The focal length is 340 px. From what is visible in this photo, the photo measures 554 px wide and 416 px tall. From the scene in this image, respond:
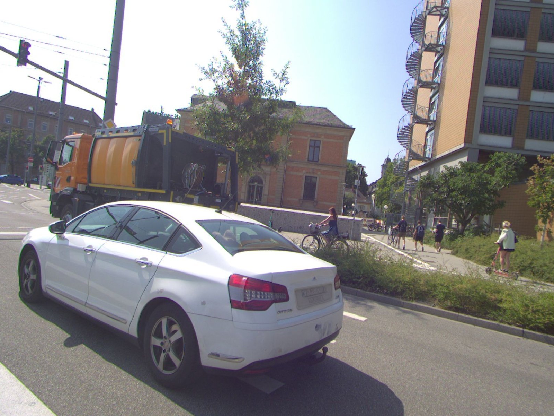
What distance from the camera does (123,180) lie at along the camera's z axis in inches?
332

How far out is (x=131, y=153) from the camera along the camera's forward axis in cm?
826

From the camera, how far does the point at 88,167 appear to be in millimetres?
10189

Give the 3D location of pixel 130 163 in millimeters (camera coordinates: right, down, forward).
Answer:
(-3442, -1008, 8236)

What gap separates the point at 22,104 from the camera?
82.2 m

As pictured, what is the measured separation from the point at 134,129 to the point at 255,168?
416cm

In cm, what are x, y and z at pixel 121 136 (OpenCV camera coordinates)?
(-387, -170, 873)

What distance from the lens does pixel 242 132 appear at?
10.1 meters

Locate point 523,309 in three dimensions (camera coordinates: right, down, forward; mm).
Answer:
(4389, 1726, 5836)

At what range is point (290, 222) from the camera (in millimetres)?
21091

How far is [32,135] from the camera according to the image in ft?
270

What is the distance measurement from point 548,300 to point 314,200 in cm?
3309

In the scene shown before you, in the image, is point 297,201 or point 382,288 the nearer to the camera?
point 382,288

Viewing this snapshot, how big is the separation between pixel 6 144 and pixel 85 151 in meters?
78.8

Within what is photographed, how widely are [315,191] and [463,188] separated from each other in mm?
18586

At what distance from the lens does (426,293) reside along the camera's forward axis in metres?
7.54

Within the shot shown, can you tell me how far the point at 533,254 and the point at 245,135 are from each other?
11584 mm

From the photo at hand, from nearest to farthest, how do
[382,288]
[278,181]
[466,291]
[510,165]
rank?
[466,291] → [382,288] → [510,165] → [278,181]

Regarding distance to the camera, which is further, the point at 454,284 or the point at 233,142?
the point at 233,142

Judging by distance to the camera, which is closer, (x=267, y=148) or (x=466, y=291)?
(x=466, y=291)

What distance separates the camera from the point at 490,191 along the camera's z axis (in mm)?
21755

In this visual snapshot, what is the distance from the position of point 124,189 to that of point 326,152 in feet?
107

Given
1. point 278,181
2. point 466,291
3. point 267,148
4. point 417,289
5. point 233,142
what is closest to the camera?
point 466,291
